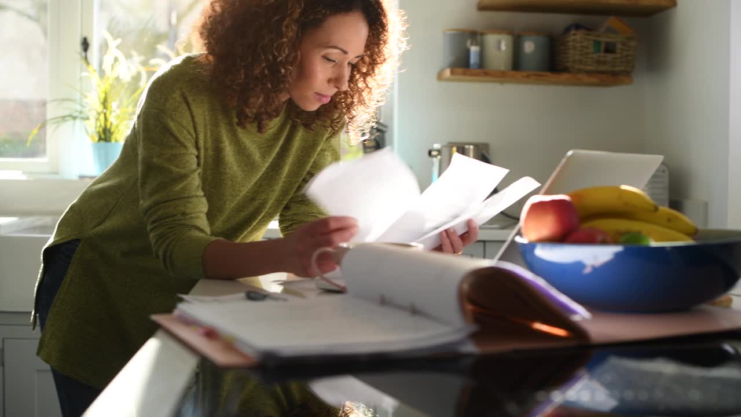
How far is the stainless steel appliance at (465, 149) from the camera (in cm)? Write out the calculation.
Edges: (432, 163), (489, 145)
True size ≈ 22.4 cm
Size in the image = √((489 - 432)² + (163 - 145)²) = 60 px
Focal length ≈ 790 px
Distance from the camera = focal length × true size / size in the image = 790 × 22.4 / 60 = 294.9 cm
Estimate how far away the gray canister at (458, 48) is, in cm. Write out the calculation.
Edges: (461, 28), (461, 68)
True size ≈ 15.1 cm
Size in the image = 68 - 28 = 40 px
Distance from the camera = focal length × true size / size in the image = 790 × 15.1 / 40 = 298.2 cm
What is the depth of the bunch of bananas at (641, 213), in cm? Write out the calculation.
Edges: (579, 221), (694, 224)
True size ≈ 12.4 cm
Size in the image = √((694 - 579)² + (224 - 221)²) = 115 px
Distance from the camera = focal length × true size / size in the image = 790 × 12.4 / 115 = 85.2 cm
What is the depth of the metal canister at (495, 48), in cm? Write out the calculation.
Edges: (498, 31), (498, 70)
True size ≈ 14.8 cm
Size in the image = 70 - 31 = 39 px
Distance from the camera = focal length × true size / size in the image = 790 × 14.8 / 39 = 299.8 cm
